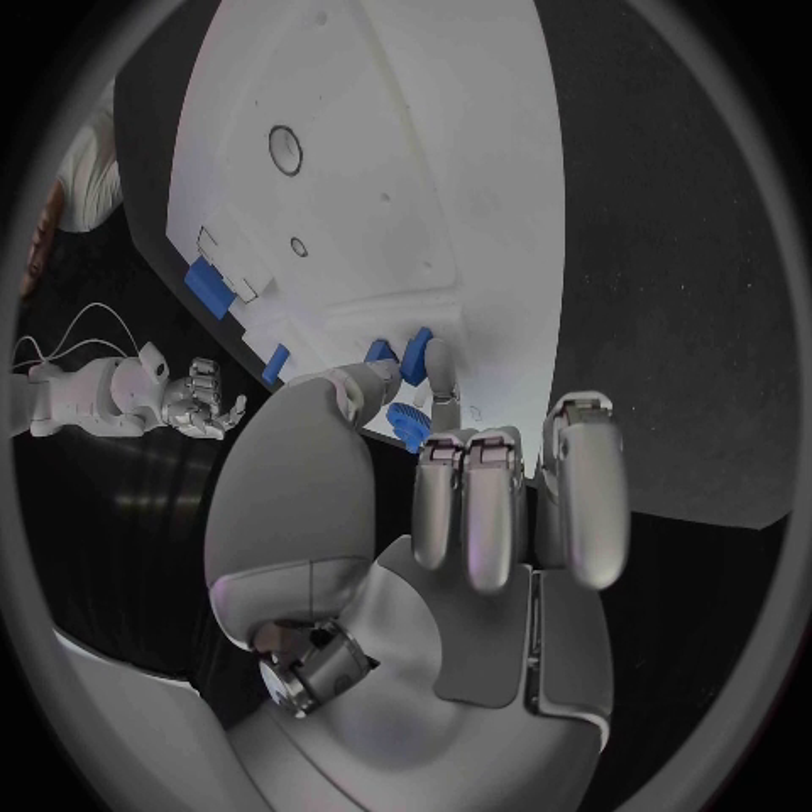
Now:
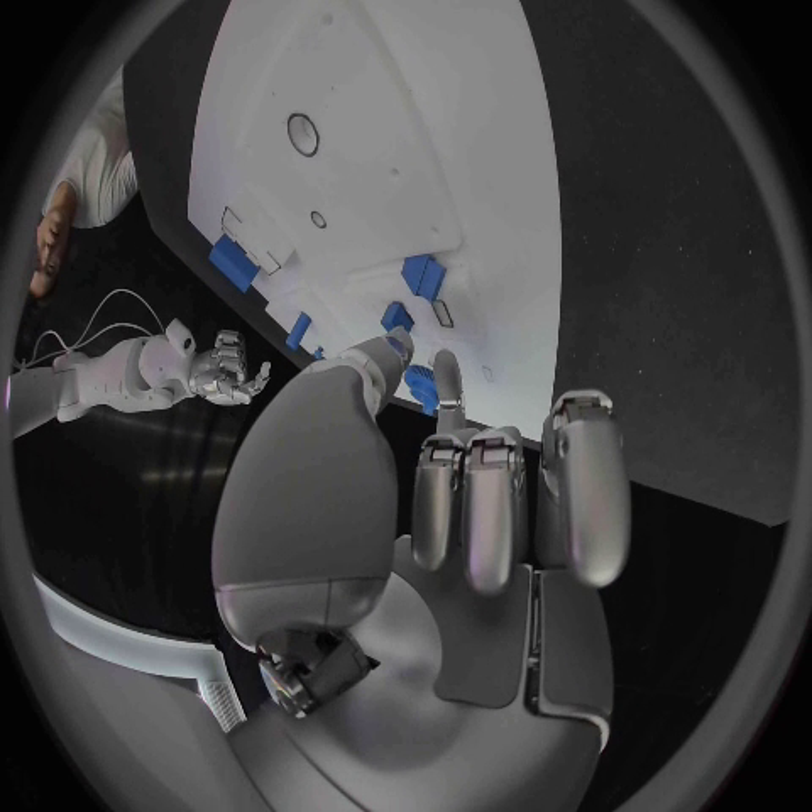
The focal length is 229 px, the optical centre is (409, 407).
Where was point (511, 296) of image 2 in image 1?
[506, 336]
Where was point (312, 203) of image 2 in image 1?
[292, 228]
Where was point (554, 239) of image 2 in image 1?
[555, 277]
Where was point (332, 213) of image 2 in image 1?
[313, 241]
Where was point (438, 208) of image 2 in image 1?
[433, 241]
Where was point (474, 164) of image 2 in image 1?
[474, 194]
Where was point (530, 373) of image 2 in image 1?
[521, 412]
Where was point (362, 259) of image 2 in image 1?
[345, 293]
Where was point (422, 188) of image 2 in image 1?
[415, 217]
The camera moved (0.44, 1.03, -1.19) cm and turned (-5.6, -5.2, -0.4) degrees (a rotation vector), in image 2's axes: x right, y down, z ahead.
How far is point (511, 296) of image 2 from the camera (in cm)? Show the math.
Match in image 1: (506, 336)
Lens distortion: too large to triangulate
Depth by eye ≈ 12.6 cm
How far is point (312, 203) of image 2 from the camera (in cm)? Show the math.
Match in image 1: (292, 228)
Lens distortion: too large to triangulate
Depth by eye ≈ 11.7 cm
